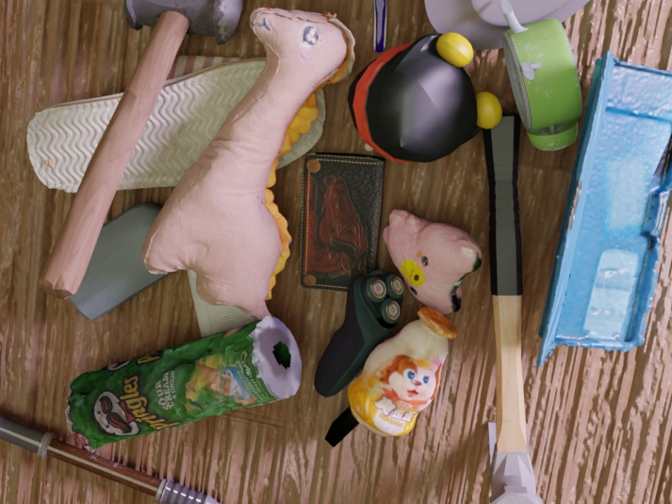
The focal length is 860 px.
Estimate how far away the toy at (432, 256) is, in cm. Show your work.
Edge pixels: (385, 227), (477, 269)
Real size ≈ 8.7 cm
Size in pixels = √((477 − 385)² + (269 − 227)²) = 101 px
Distance = focal length × real size ÷ size in pixels = 860 × 8.7 ÷ 101 = 74.1 cm
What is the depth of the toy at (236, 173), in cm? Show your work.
Edge pixels: (301, 10), (203, 301)
Real size ≈ 26.1 cm
Size in pixels = √((301 − 203)² + (301 − 10)²) = 307 px
Distance = focal length × real size ÷ size in pixels = 860 × 26.1 ÷ 307 = 73.1 cm
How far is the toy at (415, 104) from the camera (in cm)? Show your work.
Edge pixels: (350, 112), (474, 52)
Real size ≈ 11.2 cm
Size in pixels = √((474 − 350)² + (112 − 52)²) = 138 px
Distance = focal length × real size ÷ size in pixels = 860 × 11.2 ÷ 138 = 69.8 cm
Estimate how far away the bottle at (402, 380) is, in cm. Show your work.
Edge pixels: (442, 314), (367, 428)
Real size ≈ 11.3 cm
Size in pixels = √((442 − 367)² + (428 − 314)²) = 136 px
Distance = focal length × real size ÷ size in pixels = 860 × 11.3 ÷ 136 = 71.5 cm
